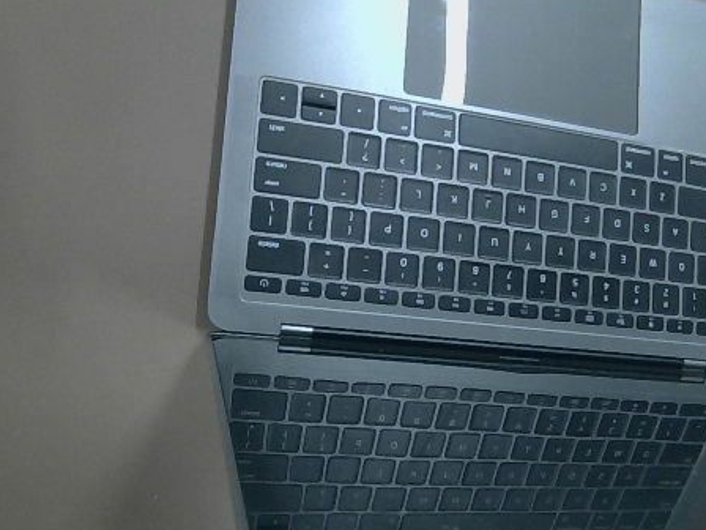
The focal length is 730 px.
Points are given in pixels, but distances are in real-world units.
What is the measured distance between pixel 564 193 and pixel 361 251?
0.385ft

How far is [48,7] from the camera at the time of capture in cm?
33.9

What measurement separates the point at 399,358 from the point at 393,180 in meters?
0.090

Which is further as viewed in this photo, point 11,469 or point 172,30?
point 172,30

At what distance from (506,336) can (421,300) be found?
0.049m

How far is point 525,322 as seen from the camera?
1.224ft

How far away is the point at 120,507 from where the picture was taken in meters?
0.321

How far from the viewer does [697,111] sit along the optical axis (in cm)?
41.8

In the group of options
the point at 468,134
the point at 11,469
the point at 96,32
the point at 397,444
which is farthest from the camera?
the point at 468,134

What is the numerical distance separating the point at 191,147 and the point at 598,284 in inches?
8.63

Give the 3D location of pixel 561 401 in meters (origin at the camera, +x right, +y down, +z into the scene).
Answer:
(0.084, 0.055, 0.292)

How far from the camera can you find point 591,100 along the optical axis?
400 millimetres

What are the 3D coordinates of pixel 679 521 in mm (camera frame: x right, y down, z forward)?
(83, 65, 181)

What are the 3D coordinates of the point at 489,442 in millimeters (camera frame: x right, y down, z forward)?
(43, 56, 227)

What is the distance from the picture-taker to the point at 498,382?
1.015 feet

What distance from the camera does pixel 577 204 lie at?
15.30 inches

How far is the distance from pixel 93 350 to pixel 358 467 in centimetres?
17.7

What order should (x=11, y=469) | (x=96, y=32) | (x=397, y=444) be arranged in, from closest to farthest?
(x=397, y=444), (x=11, y=469), (x=96, y=32)

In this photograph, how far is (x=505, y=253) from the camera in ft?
1.227

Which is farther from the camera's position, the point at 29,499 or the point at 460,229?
the point at 460,229

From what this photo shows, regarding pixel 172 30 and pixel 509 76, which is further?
pixel 509 76

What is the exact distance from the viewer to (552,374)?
1.108 ft

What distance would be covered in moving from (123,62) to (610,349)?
282 mm
